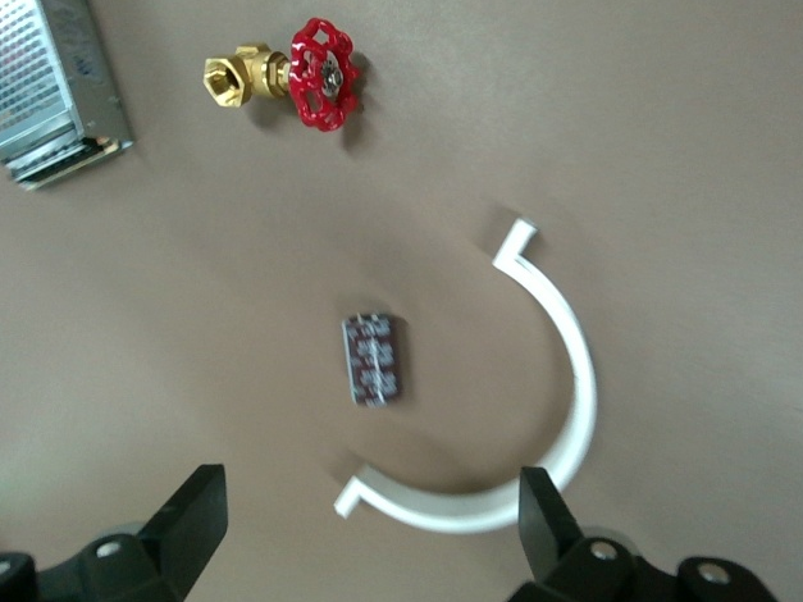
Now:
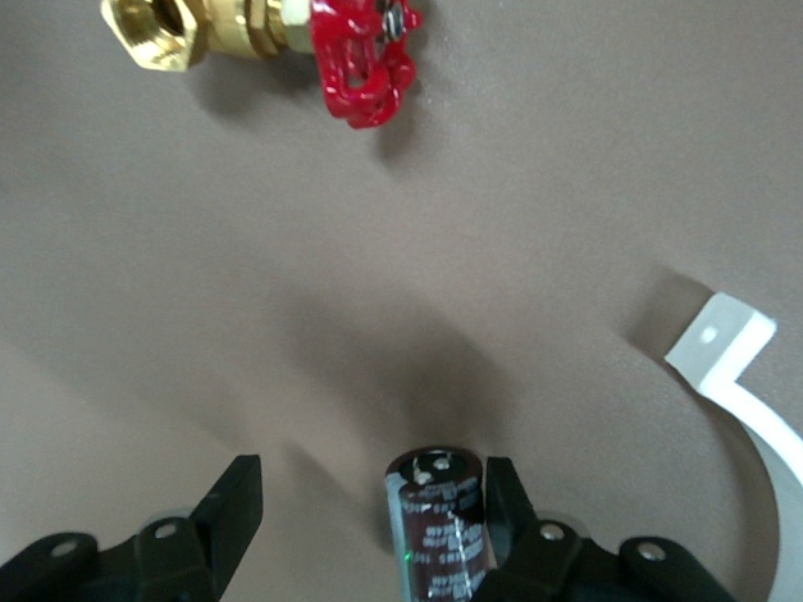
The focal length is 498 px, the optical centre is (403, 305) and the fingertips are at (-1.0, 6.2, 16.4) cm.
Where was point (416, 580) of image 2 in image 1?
[350, 373]
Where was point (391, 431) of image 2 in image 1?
[349, 301]
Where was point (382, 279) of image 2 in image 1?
[346, 216]
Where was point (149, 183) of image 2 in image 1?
[225, 166]
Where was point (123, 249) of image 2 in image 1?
[212, 202]
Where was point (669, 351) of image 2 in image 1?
[497, 250]
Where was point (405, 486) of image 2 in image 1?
[350, 324]
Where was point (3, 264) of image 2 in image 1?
[151, 212]
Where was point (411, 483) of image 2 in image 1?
[354, 323]
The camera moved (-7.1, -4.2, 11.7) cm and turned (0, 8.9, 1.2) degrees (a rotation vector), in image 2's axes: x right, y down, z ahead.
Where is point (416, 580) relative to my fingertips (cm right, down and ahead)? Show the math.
Match in image 1: (350, 373)
Lens distortion: small
Without the rotation = (350, 373) rotated by (0, -8.9, -1.2) degrees = (271, 377)
Shift in y = 377 - 580 = -203 px
Pixels from centre = 377 - 305 = 72 px
Depth = (focal length * move down - pixels from centre * move ahead) / shift = (498 * (-4.2) - 72 * 11.7) / (-203) = (-2091.6 - 842.4) / (-203) = -2934 / (-203) = 14.5 cm
Right of the camera = (x - centre x) * depth / focal length = (416 - 403) * 14.5 / 498 = 0.4 cm
Down from the camera = (y - centre y) * depth / focal length = (580 - 305) * 14.5 / 498 = 8.0 cm
Offset = (right, down, depth) - fingertips = (0.4, 8.0, 14.5) - (-1.0, 6.2, 16.4) = (1.4, 1.8, -1.9) cm
Would closing now pinch that exact spot? maybe
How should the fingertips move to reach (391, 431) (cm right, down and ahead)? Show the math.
Match in image 1: (349, 301)
Lens distortion: small
Without the rotation = (349, 301) rotated by (0, -8.9, -1.2) degrees = (269, 303)
Shift in y = 303 - 431 = -128 px
Pixels from centre = 303 - 305 = -2 px
Depth = (focal length * move down - pixels from centre * move ahead) / shift = (498 * (-4.2) - (-2) * 11.7) / (-128) = (-2091.6 - (-23.4)) / (-128) = -2068.2 / (-128) = 16.2 cm
Right of the camera = (x - centre x) * depth / focal length = (391 - 403) * 16.2 / 498 = -0.4 cm
Down from the camera = (y - centre y) * depth / focal length = (431 - 305) * 16.2 / 498 = 4.1 cm
Offset = (right, down, depth) - fingertips = (-0.4, 4.1, 16.2) - (-1.0, 6.2, 16.4) = (0.6, -2.1, -0.2) cm
Would closing now pinch that exact spot? no
